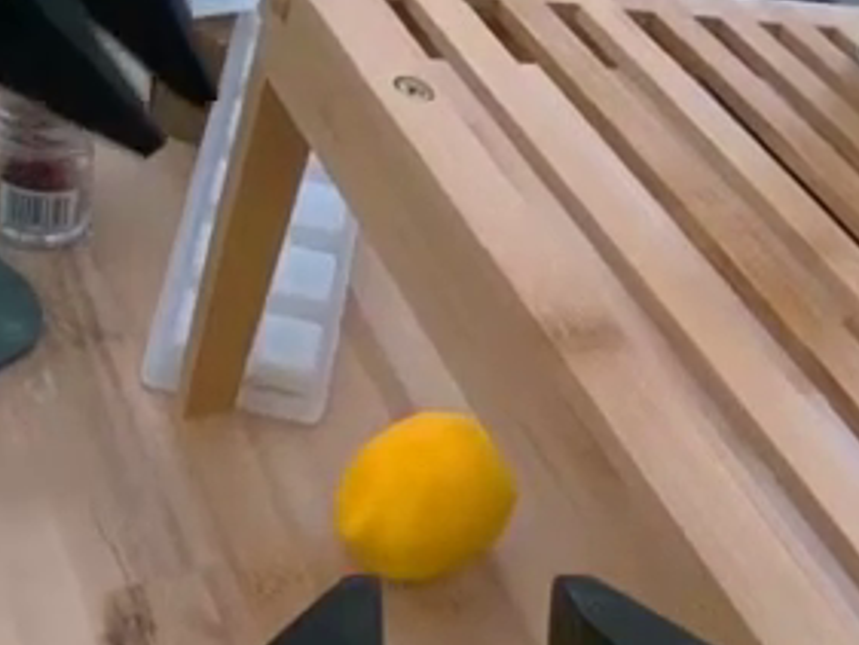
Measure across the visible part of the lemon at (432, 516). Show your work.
Physical size ≈ 4.9 cm
Edges: (384, 432), (460, 565)
Size in pixels = √((460 − 384)² + (565 − 432)²) = 153 px
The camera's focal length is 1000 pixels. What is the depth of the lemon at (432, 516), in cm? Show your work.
Depth = focal length × physical size ÷ size in pixels = 1000 × 4.9 ÷ 153 = 32.0 cm
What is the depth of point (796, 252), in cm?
22.0
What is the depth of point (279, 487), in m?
0.347
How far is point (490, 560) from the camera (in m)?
0.356
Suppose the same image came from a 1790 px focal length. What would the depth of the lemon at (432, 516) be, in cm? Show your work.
Depth = focal length × physical size ÷ size in pixels = 1790 × 4.9 ÷ 153 = 57.3 cm
